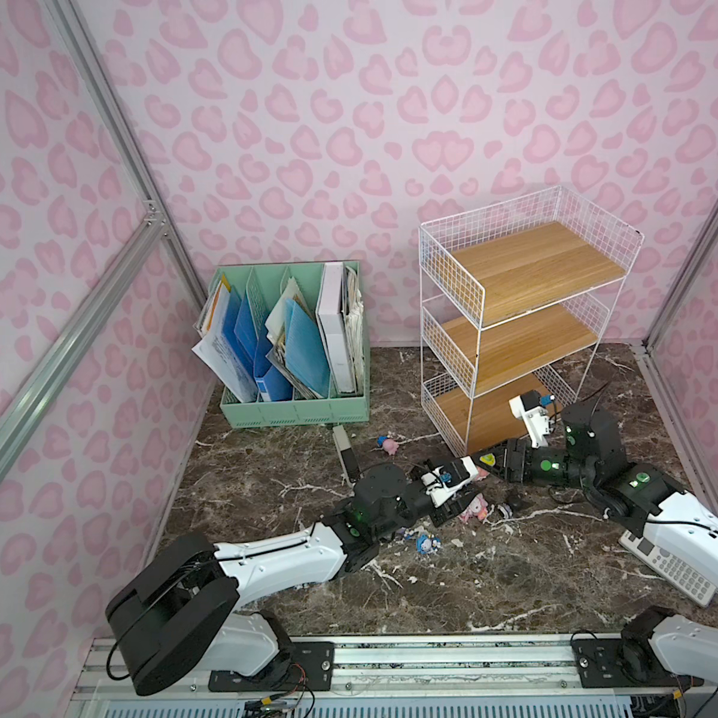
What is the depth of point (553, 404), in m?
0.694
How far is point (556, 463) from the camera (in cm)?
64.3
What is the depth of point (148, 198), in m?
0.912
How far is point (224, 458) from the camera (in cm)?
101.8
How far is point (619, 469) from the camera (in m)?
0.600
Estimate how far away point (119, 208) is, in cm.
85.5
